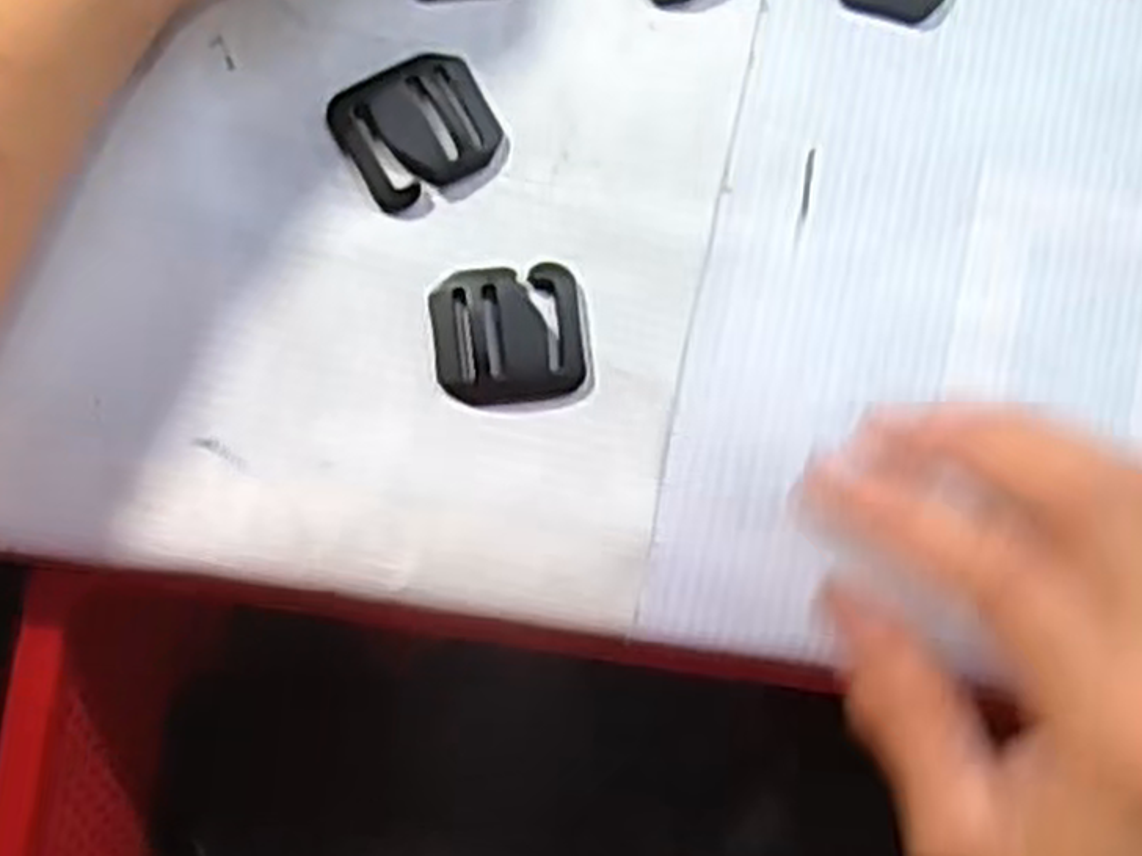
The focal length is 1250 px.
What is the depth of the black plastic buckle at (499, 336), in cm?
29.3
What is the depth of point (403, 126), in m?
0.293
